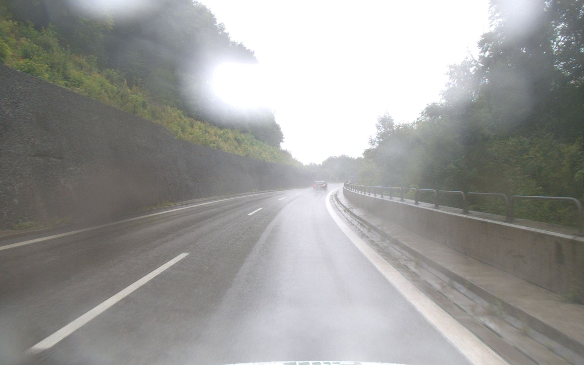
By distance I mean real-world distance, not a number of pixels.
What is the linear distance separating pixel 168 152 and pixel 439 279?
27.1 m

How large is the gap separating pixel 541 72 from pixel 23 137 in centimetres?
3307

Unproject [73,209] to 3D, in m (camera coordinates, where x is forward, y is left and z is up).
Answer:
(17.28, 7.86, -1.01)

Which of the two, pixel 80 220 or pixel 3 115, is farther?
pixel 80 220

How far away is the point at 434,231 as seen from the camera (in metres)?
11.4

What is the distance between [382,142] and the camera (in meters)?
53.3

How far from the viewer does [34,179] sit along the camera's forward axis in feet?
50.5

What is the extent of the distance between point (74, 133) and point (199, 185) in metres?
18.0

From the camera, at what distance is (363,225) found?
17656 millimetres

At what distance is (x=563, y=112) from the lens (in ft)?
122

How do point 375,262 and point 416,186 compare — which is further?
point 416,186

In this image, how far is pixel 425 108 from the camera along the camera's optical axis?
2566 centimetres

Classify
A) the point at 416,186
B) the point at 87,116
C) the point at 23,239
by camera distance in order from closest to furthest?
the point at 23,239
the point at 87,116
the point at 416,186

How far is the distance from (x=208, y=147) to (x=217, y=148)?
8756 mm

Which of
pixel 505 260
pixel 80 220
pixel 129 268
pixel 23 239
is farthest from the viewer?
pixel 80 220

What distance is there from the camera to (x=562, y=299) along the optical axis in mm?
5634

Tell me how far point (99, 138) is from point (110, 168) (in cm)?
135

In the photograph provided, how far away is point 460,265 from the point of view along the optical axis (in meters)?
8.11

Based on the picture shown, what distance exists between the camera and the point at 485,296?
21.3 ft

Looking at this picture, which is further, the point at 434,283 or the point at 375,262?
the point at 375,262

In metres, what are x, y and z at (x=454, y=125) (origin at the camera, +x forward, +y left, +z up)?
(24.67, -7.94, 2.59)

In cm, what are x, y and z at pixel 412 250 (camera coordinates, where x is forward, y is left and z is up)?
(1056, -249, -145)

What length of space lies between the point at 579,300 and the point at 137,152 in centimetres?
2428
